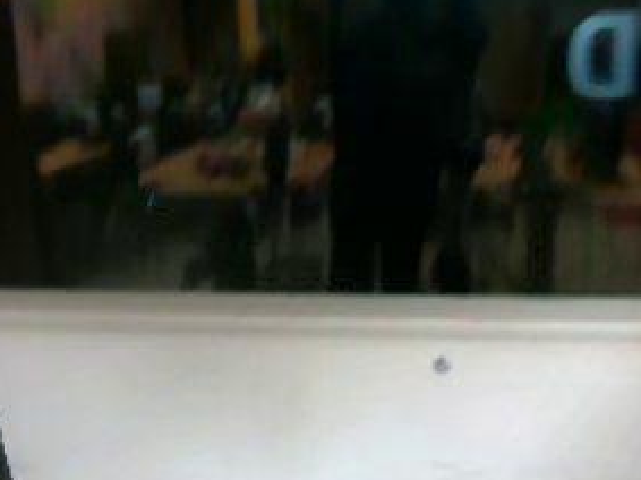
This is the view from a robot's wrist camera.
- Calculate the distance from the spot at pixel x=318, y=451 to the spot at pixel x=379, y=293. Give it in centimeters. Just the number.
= 19.8
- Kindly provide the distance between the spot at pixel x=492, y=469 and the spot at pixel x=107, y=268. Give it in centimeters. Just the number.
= 51.0
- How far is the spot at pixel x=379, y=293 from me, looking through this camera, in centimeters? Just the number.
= 86.3
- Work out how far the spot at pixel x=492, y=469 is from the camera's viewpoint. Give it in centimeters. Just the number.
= 83.9
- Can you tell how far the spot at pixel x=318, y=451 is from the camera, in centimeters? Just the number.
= 87.9
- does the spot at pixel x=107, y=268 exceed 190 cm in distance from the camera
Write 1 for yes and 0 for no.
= 0
